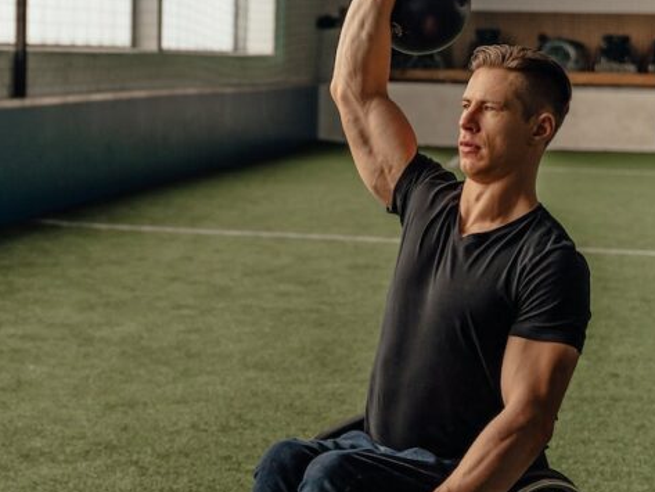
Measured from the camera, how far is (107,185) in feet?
36.7

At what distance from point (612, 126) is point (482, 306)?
17.0m

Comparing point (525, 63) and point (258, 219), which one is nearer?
point (525, 63)

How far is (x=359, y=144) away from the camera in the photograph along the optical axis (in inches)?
102

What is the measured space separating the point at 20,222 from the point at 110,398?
4754mm

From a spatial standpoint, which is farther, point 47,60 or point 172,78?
point 172,78

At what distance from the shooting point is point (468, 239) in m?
2.32

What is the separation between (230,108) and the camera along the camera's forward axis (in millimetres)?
14866

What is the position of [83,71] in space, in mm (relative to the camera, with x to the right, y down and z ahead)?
(-1807, -1294, 11019)

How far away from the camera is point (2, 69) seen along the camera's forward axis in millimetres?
9576

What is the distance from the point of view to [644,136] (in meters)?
18.8

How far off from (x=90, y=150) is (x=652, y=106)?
9.85 m

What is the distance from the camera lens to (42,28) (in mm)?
10617

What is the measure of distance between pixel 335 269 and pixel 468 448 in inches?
218

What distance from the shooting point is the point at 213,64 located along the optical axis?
48.2ft

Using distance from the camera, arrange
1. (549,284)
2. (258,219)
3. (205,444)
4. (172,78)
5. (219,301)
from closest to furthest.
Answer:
(549,284) < (205,444) < (219,301) < (258,219) < (172,78)

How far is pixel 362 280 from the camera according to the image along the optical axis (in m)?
7.48

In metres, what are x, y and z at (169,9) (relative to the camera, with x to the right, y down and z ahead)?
(-1.44, -2.16, 13.64)

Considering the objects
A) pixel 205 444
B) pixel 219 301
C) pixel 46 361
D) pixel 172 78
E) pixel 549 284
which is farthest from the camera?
pixel 172 78

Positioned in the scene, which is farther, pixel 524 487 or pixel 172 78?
pixel 172 78

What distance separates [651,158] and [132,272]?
10962mm

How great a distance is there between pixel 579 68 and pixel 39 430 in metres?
15.7

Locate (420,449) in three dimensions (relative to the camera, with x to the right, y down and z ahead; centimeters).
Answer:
(14, 32, 232)
